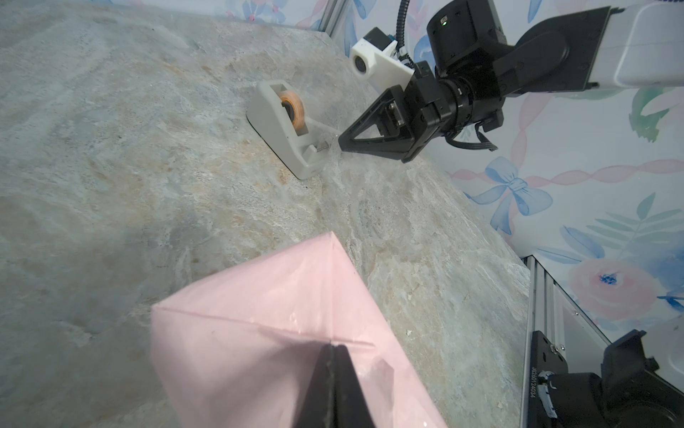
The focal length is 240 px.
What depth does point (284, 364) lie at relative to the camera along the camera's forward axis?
3.38 inches

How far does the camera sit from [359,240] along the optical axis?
12.70 inches

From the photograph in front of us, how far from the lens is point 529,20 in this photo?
1.399 ft

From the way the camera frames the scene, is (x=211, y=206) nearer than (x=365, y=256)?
Yes

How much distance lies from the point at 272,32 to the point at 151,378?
53.4cm

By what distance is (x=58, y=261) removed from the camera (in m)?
0.17

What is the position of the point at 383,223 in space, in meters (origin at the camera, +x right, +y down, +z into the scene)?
(0.071, 0.007, 0.364)

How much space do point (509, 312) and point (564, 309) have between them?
223mm

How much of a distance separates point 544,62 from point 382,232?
237 mm

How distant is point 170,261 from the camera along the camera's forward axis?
0.20 m

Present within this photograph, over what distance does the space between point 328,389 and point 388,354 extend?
0.04 m

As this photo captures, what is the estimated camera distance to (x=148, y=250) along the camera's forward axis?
20.0 cm

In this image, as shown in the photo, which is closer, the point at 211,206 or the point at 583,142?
the point at 211,206

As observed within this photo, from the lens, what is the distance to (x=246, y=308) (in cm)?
9.0

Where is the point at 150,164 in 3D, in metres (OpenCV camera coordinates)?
(-0.181, -0.050, 0.234)

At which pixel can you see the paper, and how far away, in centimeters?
(259, 325), 8.8 centimeters

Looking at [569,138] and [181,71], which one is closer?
[181,71]

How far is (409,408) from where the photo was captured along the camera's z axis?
95 millimetres
